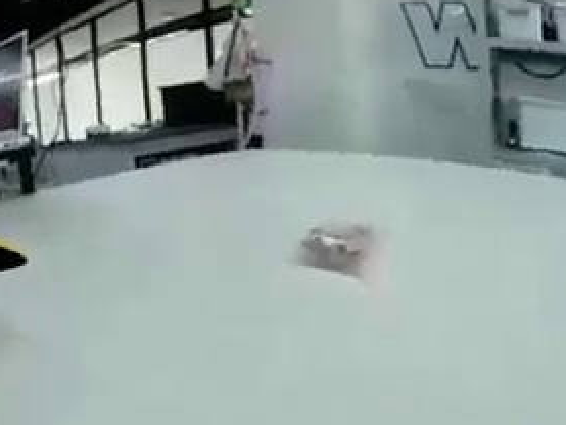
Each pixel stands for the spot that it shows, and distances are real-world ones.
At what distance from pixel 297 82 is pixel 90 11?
3292 millimetres

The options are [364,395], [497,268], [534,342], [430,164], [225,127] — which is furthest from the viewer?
[225,127]

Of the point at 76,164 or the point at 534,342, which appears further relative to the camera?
the point at 76,164

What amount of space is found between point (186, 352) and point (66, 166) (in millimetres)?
3001

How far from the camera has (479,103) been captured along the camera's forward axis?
2397 millimetres

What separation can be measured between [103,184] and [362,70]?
7.255 ft

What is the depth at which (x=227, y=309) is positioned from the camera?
30.8 centimetres

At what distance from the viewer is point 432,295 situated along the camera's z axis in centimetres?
32.4

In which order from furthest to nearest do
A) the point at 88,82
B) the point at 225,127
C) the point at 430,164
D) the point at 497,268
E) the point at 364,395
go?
the point at 88,82 → the point at 225,127 → the point at 430,164 → the point at 497,268 → the point at 364,395

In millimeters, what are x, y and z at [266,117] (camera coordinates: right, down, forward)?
(-106, -696, 3111)

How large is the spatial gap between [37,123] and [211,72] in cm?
339.3

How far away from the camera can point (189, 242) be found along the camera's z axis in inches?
18.68

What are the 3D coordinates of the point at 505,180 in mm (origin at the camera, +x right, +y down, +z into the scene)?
(503, -79, 877)

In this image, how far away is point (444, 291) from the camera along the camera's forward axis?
331mm

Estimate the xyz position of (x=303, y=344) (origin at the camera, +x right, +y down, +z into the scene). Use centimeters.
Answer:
(1.4, 8.1, 25.8)

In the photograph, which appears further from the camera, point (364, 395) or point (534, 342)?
point (534, 342)

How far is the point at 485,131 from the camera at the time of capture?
240.5 cm

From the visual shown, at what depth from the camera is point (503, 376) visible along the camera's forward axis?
21.2 centimetres

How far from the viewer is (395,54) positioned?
2595mm

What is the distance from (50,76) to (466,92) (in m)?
5.174

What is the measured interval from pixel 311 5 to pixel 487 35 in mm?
1279

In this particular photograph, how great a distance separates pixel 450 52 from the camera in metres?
2.426

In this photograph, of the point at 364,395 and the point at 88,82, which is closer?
the point at 364,395
